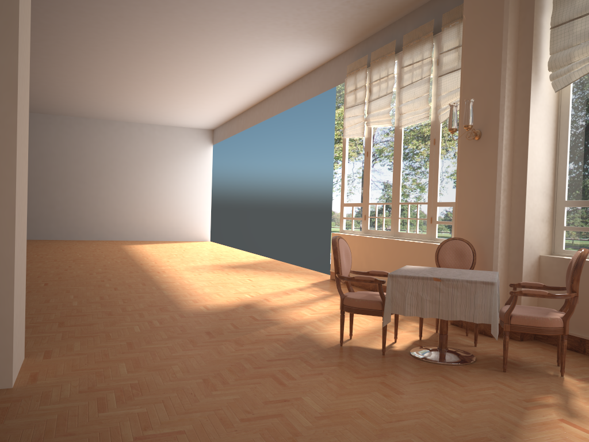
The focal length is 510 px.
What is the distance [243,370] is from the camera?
11.7ft

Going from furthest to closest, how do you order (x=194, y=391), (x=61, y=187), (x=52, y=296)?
(x=61, y=187), (x=52, y=296), (x=194, y=391)

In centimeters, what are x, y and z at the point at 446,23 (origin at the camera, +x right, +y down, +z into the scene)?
(186, -250, 626)

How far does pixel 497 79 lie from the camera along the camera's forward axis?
15.8ft

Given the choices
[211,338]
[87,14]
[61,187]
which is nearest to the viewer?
[211,338]

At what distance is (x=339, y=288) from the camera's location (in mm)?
4335

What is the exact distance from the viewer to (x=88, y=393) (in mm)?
3043

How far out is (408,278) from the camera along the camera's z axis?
386 centimetres

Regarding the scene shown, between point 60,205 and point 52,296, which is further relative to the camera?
point 60,205

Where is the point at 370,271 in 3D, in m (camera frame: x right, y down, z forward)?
(0.68, 0.40, 4.61)

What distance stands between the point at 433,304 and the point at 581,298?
1529 mm

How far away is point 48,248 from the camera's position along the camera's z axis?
513 inches

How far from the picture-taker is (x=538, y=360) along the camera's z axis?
409cm

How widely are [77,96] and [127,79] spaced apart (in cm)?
285

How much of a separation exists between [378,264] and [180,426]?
510 centimetres

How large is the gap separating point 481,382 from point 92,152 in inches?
625

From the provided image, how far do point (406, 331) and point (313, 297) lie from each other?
2.03 m

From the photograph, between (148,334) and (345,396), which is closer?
(345,396)

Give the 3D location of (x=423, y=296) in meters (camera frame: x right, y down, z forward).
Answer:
(0.96, 0.52, 3.80)

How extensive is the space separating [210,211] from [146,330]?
546 inches

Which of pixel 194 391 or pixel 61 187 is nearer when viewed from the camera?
pixel 194 391

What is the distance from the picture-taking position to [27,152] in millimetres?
3610

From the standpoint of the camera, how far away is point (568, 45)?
4461 mm
